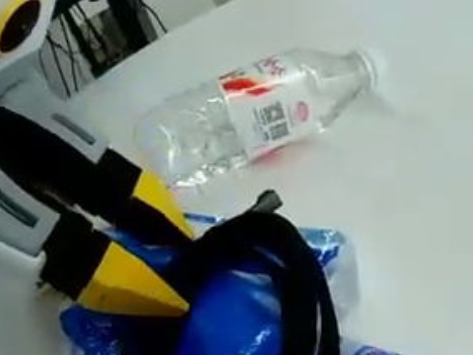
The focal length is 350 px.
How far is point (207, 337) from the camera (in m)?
0.15
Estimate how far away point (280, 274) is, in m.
0.14
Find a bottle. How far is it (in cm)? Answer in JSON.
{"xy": [207, 130], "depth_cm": 20.3}
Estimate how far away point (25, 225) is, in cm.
10.0
